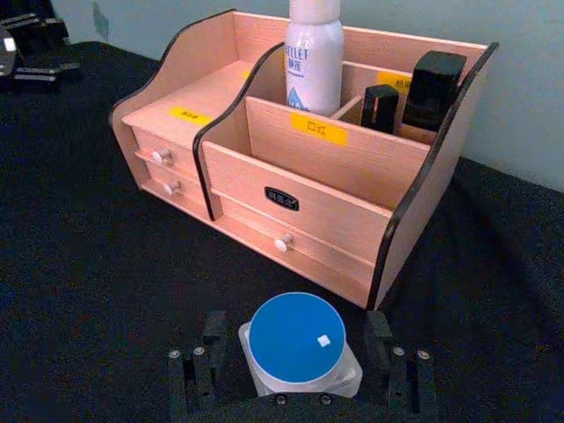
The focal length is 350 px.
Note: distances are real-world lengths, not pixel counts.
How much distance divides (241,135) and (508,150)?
0.932 feet

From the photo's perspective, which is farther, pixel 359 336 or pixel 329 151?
pixel 329 151

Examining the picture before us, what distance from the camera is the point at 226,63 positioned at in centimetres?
41.2

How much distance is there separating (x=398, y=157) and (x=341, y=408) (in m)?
0.18

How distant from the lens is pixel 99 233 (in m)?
0.34

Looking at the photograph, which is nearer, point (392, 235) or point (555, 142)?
point (392, 235)

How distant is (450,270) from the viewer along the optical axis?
0.911 feet

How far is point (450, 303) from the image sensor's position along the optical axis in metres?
0.26

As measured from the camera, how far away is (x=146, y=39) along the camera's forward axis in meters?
0.68

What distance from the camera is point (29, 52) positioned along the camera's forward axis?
0.84 meters

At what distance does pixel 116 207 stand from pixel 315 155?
220mm

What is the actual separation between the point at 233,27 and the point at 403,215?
0.32 metres

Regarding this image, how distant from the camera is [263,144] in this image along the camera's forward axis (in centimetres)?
31.8

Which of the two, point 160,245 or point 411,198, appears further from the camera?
point 160,245

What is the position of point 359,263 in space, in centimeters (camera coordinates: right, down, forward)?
(5.7, 3.7, 24.9)

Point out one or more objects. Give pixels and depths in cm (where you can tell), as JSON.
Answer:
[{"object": "watermelon frost jar", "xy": [299, 346]}, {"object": "tabletop", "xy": [80, 292], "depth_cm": 28.8}]

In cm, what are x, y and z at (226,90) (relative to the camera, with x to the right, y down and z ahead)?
(-5.6, -12.8, 36.4)

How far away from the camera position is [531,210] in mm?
318
